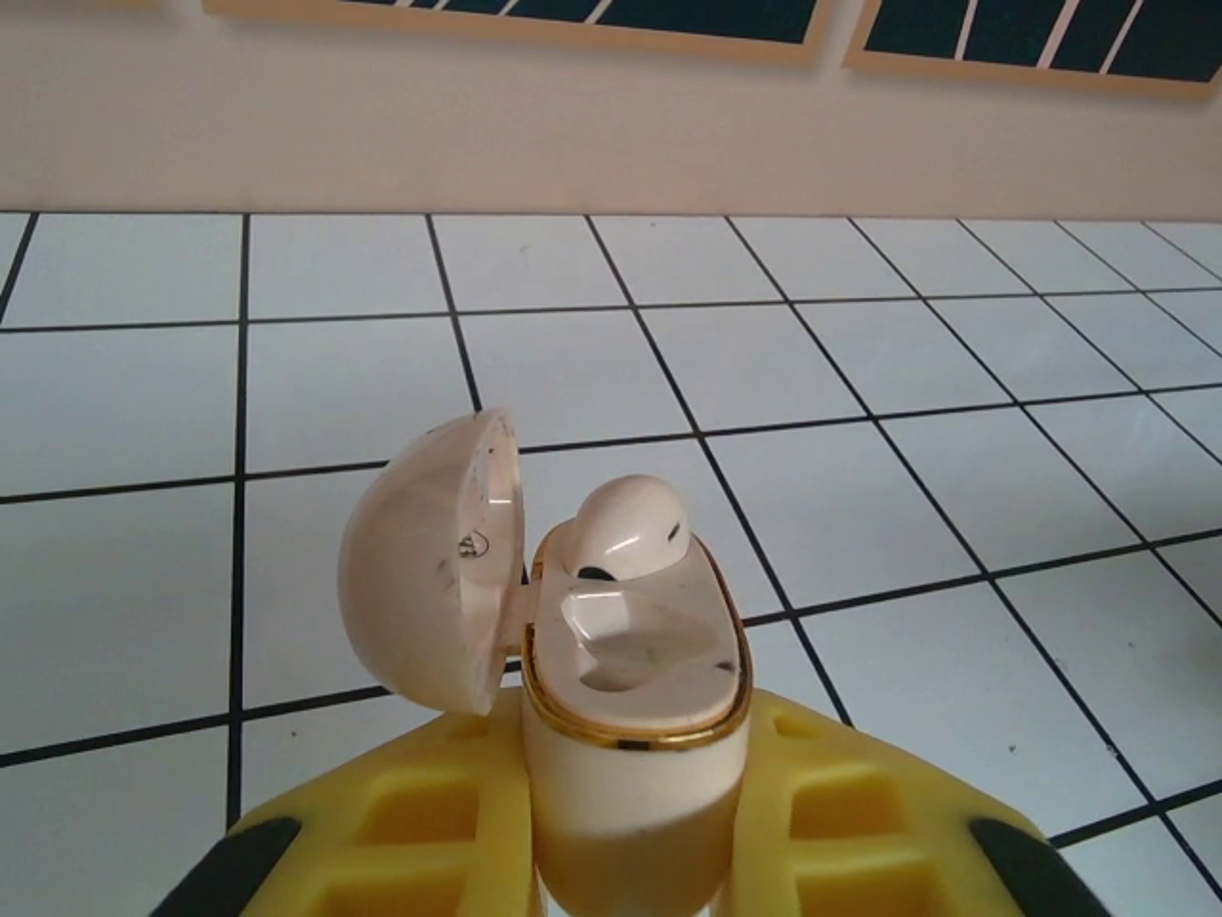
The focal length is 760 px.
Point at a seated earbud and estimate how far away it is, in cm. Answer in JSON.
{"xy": [631, 530], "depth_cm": 8.8}
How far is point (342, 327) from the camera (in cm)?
36.8
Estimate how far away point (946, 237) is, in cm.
55.2
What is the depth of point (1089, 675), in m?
0.301
